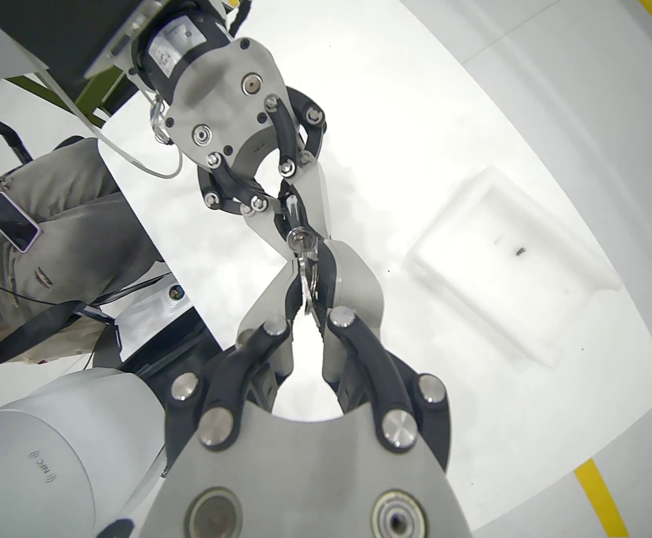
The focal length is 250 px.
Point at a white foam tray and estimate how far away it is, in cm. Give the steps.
Location: (515, 266)
Endpoints: (469, 321), (556, 217)
Apparent size = √((556 − 469)² + (321 − 217)²) = 136 px
Physical size ≈ 19.1 cm
Distance = focal length × physical size / apparent size = 250 × 19.1 / 136 = 35.1 cm
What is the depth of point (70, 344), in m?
0.703
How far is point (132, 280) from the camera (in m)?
0.603
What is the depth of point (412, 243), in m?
0.383
